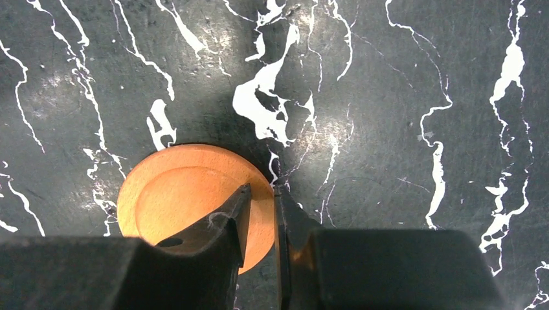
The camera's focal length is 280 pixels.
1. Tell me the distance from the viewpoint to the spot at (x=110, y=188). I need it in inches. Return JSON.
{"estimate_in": 6.1}
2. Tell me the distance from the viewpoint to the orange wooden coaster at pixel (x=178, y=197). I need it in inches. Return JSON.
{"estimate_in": 6.0}
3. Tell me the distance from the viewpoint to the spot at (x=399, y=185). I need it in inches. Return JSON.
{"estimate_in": 6.4}
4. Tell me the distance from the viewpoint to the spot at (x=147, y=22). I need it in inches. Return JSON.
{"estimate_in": 4.9}
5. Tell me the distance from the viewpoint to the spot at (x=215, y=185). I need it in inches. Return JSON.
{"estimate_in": 5.9}
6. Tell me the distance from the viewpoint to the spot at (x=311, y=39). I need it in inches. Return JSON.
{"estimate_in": 5.1}
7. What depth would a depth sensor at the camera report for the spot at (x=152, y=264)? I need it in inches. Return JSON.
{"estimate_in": 1.4}
